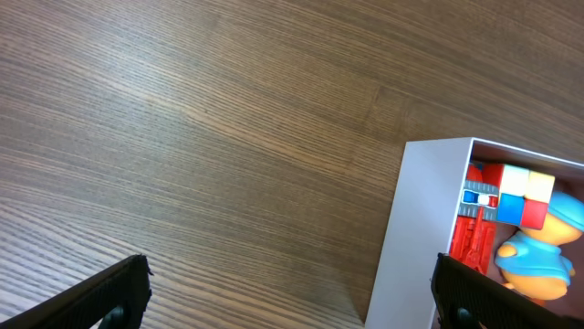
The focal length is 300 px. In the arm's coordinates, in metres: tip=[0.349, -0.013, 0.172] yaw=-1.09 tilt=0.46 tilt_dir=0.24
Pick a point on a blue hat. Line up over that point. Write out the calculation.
Blue hat: at (567, 206)
Where the gripper would land: (268, 198)
Gap right in the picture: about 0.264 m
Gap up in the picture: about -0.004 m
Picture right, in the arm's axes = (cos(yaw), sin(yaw)) = (cos(-1.09), sin(-1.09)) = (0.462, -0.887)
Picture up, in the arm's axes = (-sin(yaw), cos(yaw)) = (0.887, 0.462)
Move = gap right * picture right + gap up * picture up = 0.264 * (0.462, -0.887) + (-0.004) * (0.887, 0.462) = (0.118, -0.236) m
New position = tip + move = (0.349, -0.013) + (0.118, -0.236) = (0.467, -0.249) m
Distance to move = sqrt(0.118^2 + (-0.236)^2) = 0.264 m
Lined up to begin with (within 0.02 m)? 0.264 >= 0.02, so no
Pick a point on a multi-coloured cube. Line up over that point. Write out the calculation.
Multi-coloured cube: at (526, 185)
Where the gripper would land: (268, 198)
Gap right in the picture: about 0.217 m
Gap up in the picture: about 0.016 m
Picture right, in the arm's axes = (cos(yaw), sin(yaw)) = (cos(-1.09), sin(-1.09)) = (0.462, -0.887)
Picture up, in the arm's axes = (-sin(yaw), cos(yaw)) = (0.887, 0.462)
Move = gap right * picture right + gap up * picture up = 0.217 * (0.462, -0.887) + 0.016 * (0.887, 0.462) = (0.114, -0.185) m
New position = tip + move = (0.349, -0.013) + (0.114, -0.185) = (0.463, -0.198) m
Distance to move = sqrt(0.114^2 + (-0.185)^2) = 0.217 m
Lined up to begin with (within 0.02 m)? 0.217 >= 0.02, so no
